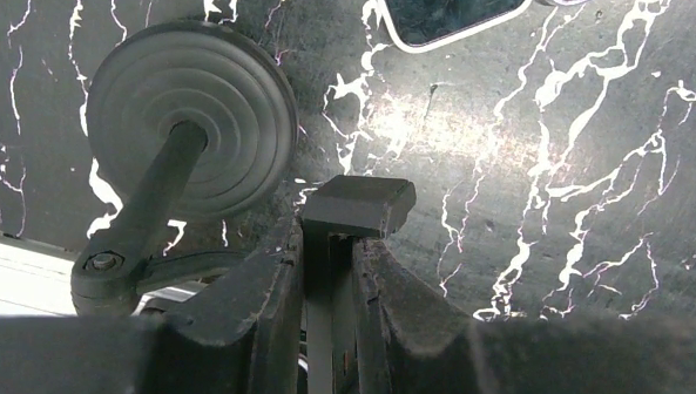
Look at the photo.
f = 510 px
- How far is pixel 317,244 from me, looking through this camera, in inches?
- 4.9 in
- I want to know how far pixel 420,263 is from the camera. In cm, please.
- 33.2 cm
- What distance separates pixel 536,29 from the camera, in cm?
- 27.0 cm
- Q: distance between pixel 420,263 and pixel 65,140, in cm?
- 23.4 cm
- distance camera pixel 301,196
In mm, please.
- 313 mm
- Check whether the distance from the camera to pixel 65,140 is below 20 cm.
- no
